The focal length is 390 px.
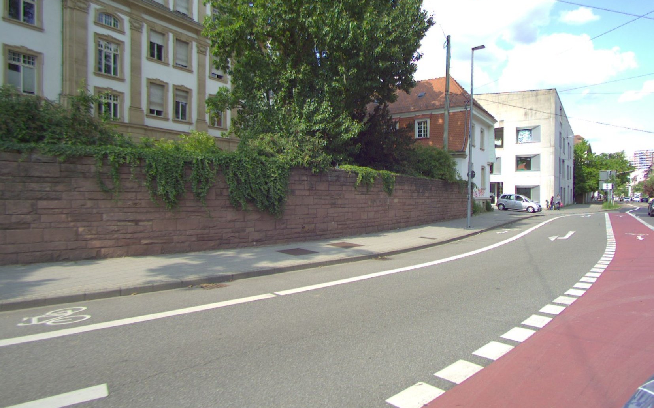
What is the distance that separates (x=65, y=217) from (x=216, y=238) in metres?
3.44

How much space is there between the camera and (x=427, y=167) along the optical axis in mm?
22470

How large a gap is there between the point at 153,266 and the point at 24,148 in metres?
3.56

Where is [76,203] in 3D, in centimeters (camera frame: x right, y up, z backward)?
(-555, 1, -883)

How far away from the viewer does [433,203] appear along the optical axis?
69.1ft

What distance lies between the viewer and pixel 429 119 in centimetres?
2989

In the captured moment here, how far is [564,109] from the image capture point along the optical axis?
51.4m

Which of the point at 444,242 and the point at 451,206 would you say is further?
the point at 451,206

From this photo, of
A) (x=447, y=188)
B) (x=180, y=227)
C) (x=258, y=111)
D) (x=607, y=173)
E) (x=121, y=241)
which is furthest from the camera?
(x=607, y=173)

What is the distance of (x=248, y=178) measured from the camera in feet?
36.3

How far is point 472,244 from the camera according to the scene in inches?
528

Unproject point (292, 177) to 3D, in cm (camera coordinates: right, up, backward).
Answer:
(-108, 80, -1241)

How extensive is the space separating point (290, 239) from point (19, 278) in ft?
22.2

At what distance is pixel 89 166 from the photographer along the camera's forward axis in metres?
8.96

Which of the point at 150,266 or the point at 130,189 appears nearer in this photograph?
the point at 150,266

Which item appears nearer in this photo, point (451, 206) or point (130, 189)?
point (130, 189)

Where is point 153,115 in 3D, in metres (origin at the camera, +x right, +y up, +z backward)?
(-13.75, 6.83, -31.42)

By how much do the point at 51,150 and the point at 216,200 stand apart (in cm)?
376

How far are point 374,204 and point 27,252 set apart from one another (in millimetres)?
11063

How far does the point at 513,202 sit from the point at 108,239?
3567 cm

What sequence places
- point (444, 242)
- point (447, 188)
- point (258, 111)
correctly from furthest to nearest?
point (447, 188), point (258, 111), point (444, 242)

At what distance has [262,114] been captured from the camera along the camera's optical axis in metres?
15.8

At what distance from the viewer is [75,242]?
886cm
